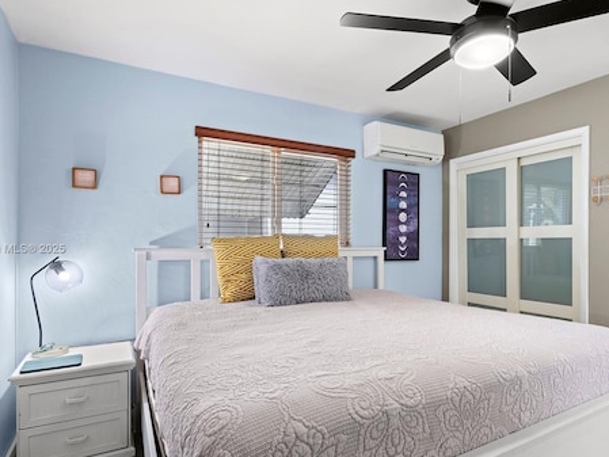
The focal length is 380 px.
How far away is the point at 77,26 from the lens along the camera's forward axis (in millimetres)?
2273

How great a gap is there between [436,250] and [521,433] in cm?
294

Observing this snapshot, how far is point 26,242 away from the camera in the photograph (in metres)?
2.39

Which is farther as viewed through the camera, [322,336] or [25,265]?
[25,265]

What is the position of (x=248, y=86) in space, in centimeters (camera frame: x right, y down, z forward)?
(-42, -108, 300)

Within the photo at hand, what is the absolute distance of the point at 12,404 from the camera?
215 cm

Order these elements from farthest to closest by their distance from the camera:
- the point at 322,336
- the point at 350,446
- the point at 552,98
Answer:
the point at 552,98
the point at 322,336
the point at 350,446

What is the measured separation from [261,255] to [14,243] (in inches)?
56.5

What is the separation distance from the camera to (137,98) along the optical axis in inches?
108

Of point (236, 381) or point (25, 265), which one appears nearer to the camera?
point (236, 381)

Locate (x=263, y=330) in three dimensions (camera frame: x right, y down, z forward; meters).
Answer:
(-0.17, 0.45, 1.65)

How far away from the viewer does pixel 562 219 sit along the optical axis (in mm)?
3003

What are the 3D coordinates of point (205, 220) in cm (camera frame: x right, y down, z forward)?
(-74, -5, 292)

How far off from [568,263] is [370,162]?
6.18 ft

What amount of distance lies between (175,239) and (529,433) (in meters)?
2.40

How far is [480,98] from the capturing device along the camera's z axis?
315cm

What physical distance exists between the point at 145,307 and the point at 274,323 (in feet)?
3.90

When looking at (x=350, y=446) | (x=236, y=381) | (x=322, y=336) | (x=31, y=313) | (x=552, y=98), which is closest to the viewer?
(x=350, y=446)

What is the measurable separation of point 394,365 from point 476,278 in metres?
2.99

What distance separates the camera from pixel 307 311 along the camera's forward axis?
2083mm

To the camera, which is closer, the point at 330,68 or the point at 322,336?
the point at 322,336

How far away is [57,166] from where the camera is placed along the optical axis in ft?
8.19

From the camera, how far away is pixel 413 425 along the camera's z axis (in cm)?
94
